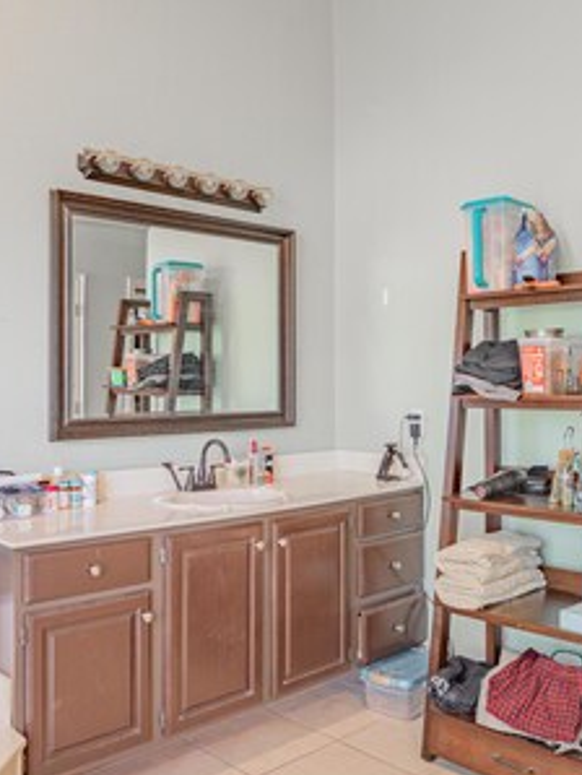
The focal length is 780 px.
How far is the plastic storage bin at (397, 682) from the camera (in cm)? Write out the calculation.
Edge pixels: (411, 648), (411, 719)
True size ~ 29.6 cm
Apparent size = 719 - 648 = 71 px
Distance = focal length * true size / apparent size = 780 * 29.6 / 71 = 325.2 cm
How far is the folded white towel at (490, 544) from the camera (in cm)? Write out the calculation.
Edge pixels: (442, 548), (541, 544)
True size ~ 37.9 cm
Apparent size = sqrt((541 - 442)**2 + (548 - 544)**2) = 99 px
Distance = focal length * true size / apparent size = 780 * 37.9 / 99 = 298.6 cm
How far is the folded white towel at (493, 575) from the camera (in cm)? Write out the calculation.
Edge pixels: (437, 575), (538, 571)
True size ~ 36.8 cm
Apparent size = sqrt((538 - 437)**2 + (575 - 571)**2) = 101 px
Distance = focal length * true size / apparent size = 780 * 36.8 / 101 = 284.2 cm
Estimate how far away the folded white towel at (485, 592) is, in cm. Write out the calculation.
Edge pixels: (434, 595), (544, 587)
True size ~ 39.9 cm
Apparent size = sqrt((544 - 434)**2 + (595 - 587)**2) = 110 px
Distance = focal length * true size / apparent size = 780 * 39.9 / 110 = 282.9 cm
